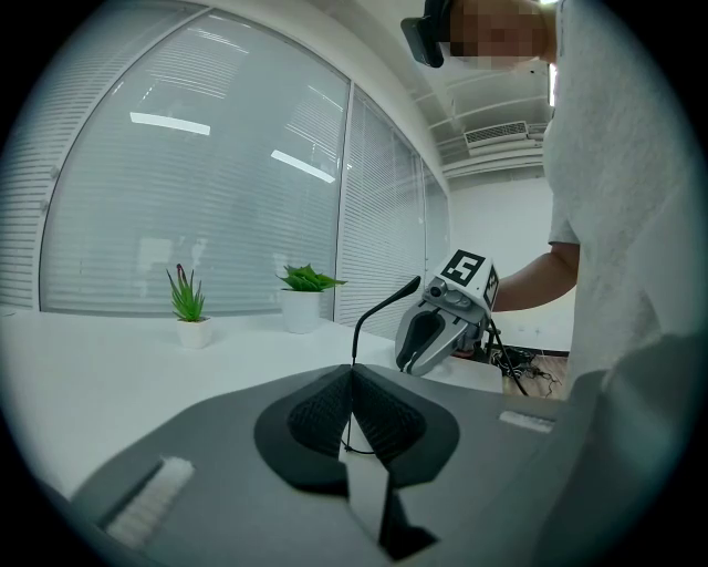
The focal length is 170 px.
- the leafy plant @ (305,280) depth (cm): 34.5
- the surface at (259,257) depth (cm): 51.3
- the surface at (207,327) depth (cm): 22.6
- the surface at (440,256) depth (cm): 191.4
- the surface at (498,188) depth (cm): 189.7
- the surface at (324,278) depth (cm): 38.3
